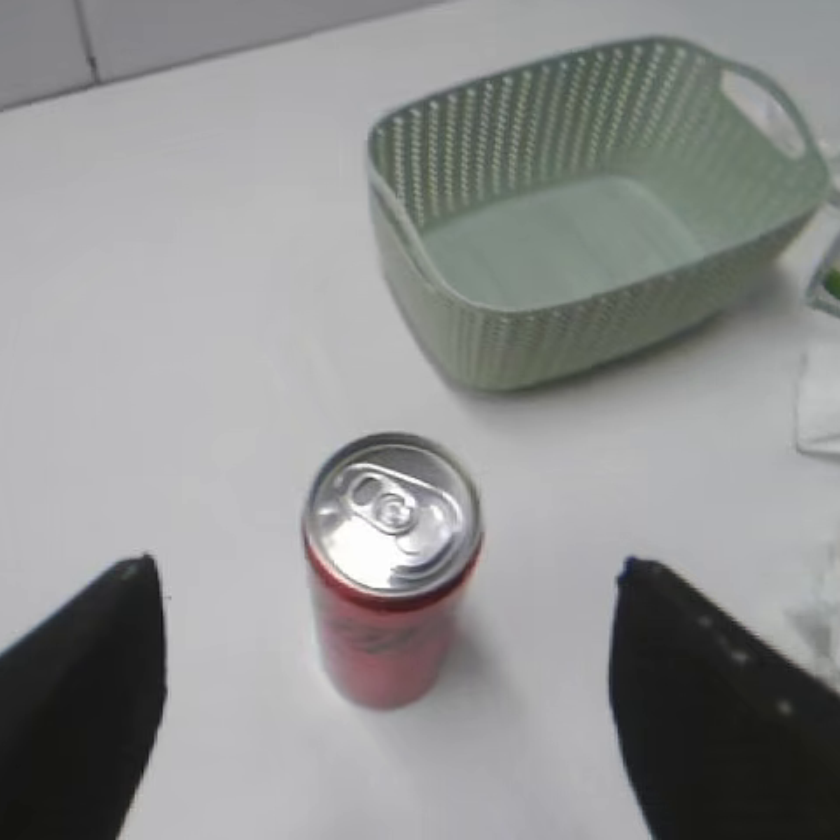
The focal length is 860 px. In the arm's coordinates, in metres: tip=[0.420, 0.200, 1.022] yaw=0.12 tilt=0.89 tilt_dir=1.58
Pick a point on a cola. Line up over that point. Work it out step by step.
Cola: at (391, 576)
Where the gripper would land: (293, 804)
Offset right in the picture ≈ 0.016 m
Offset up in the picture ≈ 0.042 m
Picture right, in the arm's axes = (cos(yaw), sin(yaw)) = (cos(0.12), sin(0.12)) = (0.993, 0.120)
Picture up, in the arm's axes = (-sin(yaw), cos(yaw)) = (-0.120, 0.993)
Move = offset right × picture right + offset up × picture up = 0.016 × (0.993, 0.120) + 0.042 × (-0.120, 0.993) = (0.011, 0.044) m
Goal = tip + move = (0.420, 0.200) + (0.011, 0.044) = (0.431, 0.244) m
Length of the move = √(0.011² + 0.044²) = 0.045 m
Lined up already (within 0.02 m)? 0.045 ≥ 0.02, so no
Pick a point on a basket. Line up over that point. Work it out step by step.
Basket: at (578, 326)
Where the gripper would land: (293, 804)
Offset right in the picture ≈ 0.120 m
Offset up in the picture ≈ 0.201 m
Picture right, in the arm's axes = (cos(yaw), sin(yaw)) = (cos(0.12), sin(0.12)) = (0.993, 0.120)
Picture up, in the arm's axes = (-sin(yaw), cos(yaw)) = (-0.120, 0.993)
Move = offset right × picture right + offset up × picture up = 0.120 × (0.993, 0.120) + 0.201 × (-0.120, 0.993) = (0.095, 0.214) m
Goal = tip + move = (0.420, 0.200) + (0.095, 0.214) = (0.515, 0.414) m
Length of the move = √(0.095² + 0.214²) = 0.234 m
Lined up already (within 0.02 m)? 0.234 ≥ 0.02, so no
